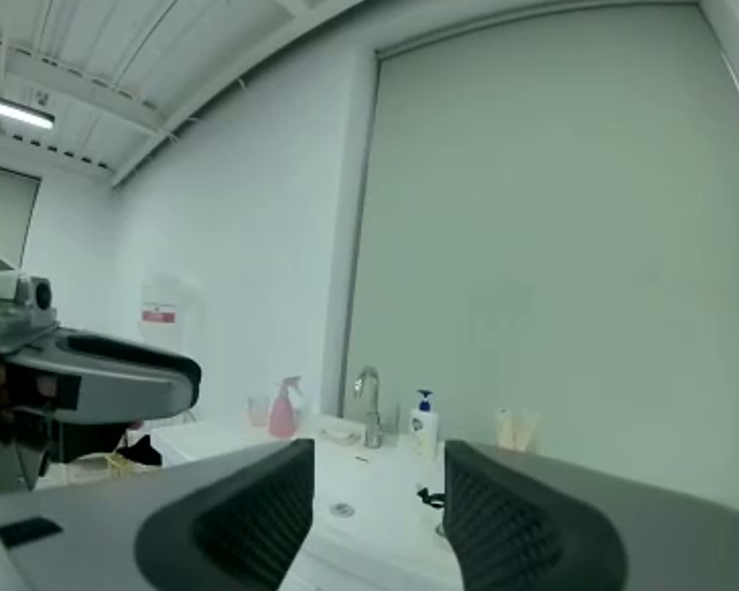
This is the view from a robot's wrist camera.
1. What's the z-distance of the spot at [183, 102] from the camera? Report lengths in cm.
203.1
2. is the spot at [311, 378] closer than 210 cm to the camera
yes
3. What's the range from the camera to the spot at [445, 372]? Report lengths in cm.
105.7
4. Range to the spot at [405, 350]? Report lengths in cm.
114.7
5. what depth is the spot at [429, 360] at
Report lengths in cm.
109.4
6. Report the depth value at the spot at [137, 236]. Report lengths in cm.
262.9
7. From the spot at [445, 372], how far is the spot at [405, 350]? Report lengths in cm.
17.6
8. What depth does the camera see the spot at [492, 108] at? Report lengths in cm.
106.6
